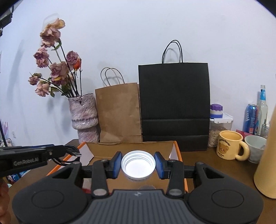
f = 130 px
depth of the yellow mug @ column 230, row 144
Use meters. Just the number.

0.335

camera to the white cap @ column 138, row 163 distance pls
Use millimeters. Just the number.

132

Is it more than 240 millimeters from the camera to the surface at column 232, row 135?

Yes

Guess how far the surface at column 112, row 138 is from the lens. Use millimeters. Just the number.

556

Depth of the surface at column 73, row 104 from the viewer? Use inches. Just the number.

19.4

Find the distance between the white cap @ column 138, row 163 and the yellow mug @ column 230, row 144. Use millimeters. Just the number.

362

